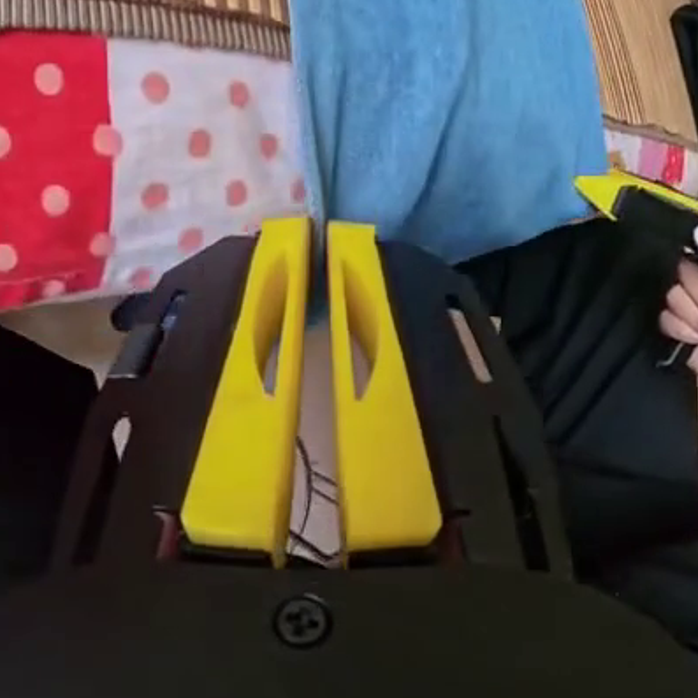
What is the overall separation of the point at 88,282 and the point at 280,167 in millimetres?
94

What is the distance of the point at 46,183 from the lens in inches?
5.62

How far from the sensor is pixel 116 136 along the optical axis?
0.493 ft

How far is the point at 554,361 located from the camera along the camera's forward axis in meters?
0.627

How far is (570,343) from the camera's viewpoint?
613 millimetres

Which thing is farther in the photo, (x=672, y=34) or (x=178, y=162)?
(x=672, y=34)

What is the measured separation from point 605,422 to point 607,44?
0.442 m

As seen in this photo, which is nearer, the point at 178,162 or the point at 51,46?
the point at 51,46

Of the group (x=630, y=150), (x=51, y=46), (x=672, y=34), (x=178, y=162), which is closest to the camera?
(x=51, y=46)

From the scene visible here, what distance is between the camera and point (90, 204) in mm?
158

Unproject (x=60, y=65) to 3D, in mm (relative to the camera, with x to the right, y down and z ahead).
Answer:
(-97, -89, 128)

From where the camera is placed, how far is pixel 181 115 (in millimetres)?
162

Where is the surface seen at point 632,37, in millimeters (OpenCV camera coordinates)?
(382, -384, 502)

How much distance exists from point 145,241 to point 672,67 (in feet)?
3.002

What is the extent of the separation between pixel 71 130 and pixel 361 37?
0.130m

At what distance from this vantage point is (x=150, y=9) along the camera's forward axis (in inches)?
5.49

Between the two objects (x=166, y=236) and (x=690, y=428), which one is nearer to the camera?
(x=166, y=236)

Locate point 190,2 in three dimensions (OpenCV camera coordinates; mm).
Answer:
(-59, -125, 147)

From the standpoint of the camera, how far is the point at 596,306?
1.950 feet

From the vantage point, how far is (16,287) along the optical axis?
0.160 meters

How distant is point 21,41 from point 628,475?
65.2cm

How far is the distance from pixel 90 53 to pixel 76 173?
42 millimetres

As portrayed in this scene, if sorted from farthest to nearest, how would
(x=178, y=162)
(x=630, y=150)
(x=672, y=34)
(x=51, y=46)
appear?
(x=672, y=34) → (x=630, y=150) → (x=178, y=162) → (x=51, y=46)
